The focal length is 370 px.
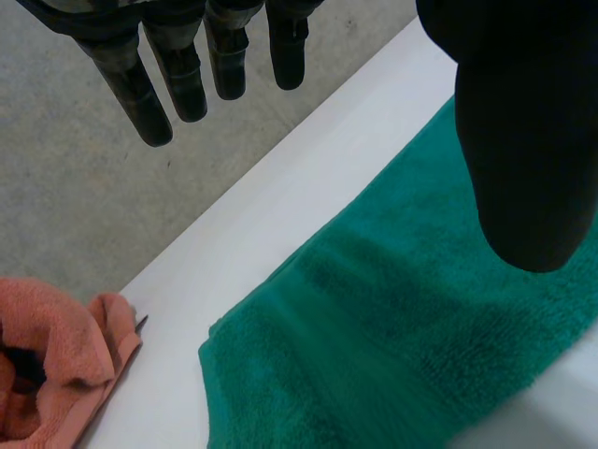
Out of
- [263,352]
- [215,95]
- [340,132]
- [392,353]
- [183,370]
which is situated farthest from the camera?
[215,95]

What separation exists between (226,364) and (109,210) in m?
0.441

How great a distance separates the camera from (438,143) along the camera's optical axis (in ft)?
0.960

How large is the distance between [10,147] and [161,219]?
0.753 ft

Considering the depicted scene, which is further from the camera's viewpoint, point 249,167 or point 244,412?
point 249,167

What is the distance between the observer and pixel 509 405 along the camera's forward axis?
136 millimetres

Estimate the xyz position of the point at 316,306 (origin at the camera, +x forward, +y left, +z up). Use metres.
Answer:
(0.239, -0.011, -0.051)

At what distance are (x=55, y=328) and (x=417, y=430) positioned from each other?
1.041 feet

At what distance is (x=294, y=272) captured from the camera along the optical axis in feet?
0.916

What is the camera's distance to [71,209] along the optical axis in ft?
1.863

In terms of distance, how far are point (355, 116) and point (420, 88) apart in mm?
102

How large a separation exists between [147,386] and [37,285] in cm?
14.6

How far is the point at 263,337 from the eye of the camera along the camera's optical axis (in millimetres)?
248

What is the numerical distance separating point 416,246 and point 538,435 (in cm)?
11.7

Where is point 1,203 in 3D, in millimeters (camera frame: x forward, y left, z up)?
(531, 436, 35)

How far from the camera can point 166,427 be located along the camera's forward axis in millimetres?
256

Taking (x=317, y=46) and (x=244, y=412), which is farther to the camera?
(x=317, y=46)

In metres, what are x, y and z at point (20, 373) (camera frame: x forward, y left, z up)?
(0.352, 0.270, -0.141)

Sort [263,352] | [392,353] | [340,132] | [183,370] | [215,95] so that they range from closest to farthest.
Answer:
[392,353]
[263,352]
[183,370]
[340,132]
[215,95]

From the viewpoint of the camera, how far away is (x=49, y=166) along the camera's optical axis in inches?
21.46

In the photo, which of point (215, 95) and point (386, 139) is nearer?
point (386, 139)

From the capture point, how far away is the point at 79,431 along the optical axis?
29.6cm

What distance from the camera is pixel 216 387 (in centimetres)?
24.3
